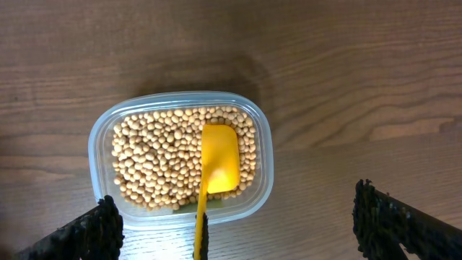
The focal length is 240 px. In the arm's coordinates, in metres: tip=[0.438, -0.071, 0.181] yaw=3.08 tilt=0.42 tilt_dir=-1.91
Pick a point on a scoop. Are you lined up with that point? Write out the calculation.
Scoop: pixel (220, 179)
Where the gripper would land: (213, 165)
Error right in the picture ~ 0.007 m
Error up in the picture ~ -0.013 m
Picture right, in the arm's axes = (cos(yaw), sin(yaw)) = (cos(3.08), sin(3.08)) = (-0.998, 0.062)
Picture up, in the arm's axes = (-sin(yaw), cos(yaw)) = (-0.062, -0.998)
Move = error right * picture right + error up * picture up = 0.007 * (-0.998, 0.062) + (-0.013) * (-0.062, -0.998) = (-0.006, 0.013) m
Target = tip + move = (0.438, -0.071) + (-0.006, 0.013) = (0.432, -0.058) m
Length of the move = sqrt((-0.006)**2 + 0.013**2) = 0.014 m
Lined up (within 0.02 m)? 0.014 < 0.02, so yes
